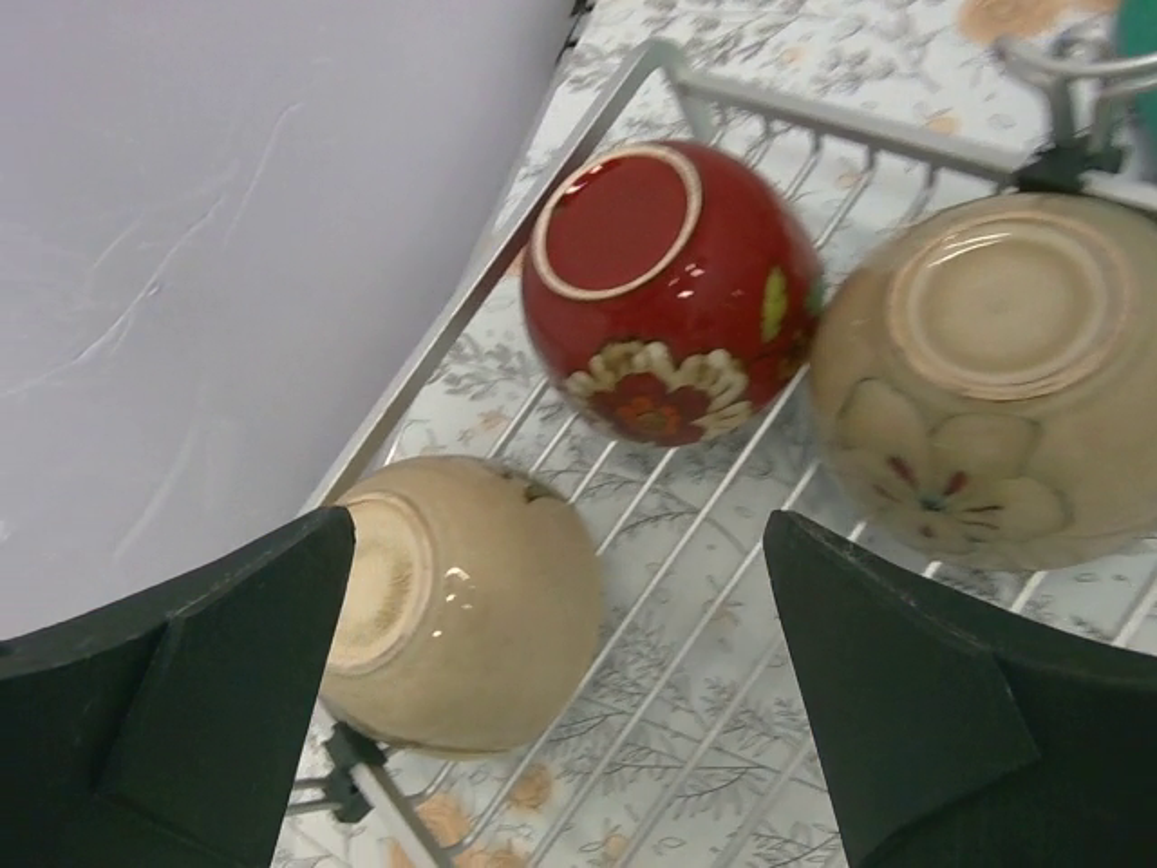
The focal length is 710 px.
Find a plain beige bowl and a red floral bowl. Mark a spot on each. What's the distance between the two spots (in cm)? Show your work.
Plain beige bowl: pixel (461, 599), depth ≈ 22.0 cm
Red floral bowl: pixel (660, 292), depth ≈ 21.7 cm
Gap across the image ≈ 11.2 cm
Depth gap = 22.0 - 21.7 = 0.3 cm
Distance = sqrt(gap across the image^2 + depth gap^2) = sqrt(11.2^2 + 0.3^2) = 11.2 cm
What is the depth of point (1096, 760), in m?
0.059
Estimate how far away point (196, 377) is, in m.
0.341
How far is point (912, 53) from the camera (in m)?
0.328
